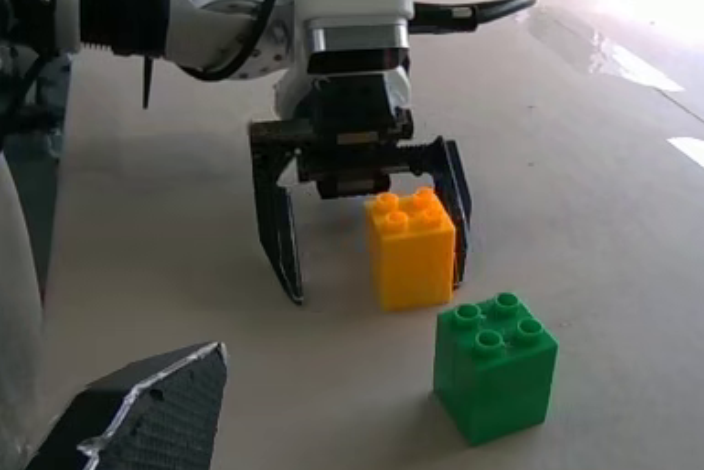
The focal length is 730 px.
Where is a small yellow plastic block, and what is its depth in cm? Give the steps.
Location: (410, 227)
Endpoints: (407, 196), (420, 306)
Size in pixels = √((420 − 407)² + (306 − 196)²) = 111 px
Real size ≈ 4.7 cm
Distance = focal length × real size / size in pixels = 730 × 4.7 / 111 = 30.9 cm
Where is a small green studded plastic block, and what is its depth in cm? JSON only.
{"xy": [494, 350], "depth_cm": 23.1}
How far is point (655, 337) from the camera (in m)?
0.294
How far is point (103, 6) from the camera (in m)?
0.330
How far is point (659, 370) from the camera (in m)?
0.279
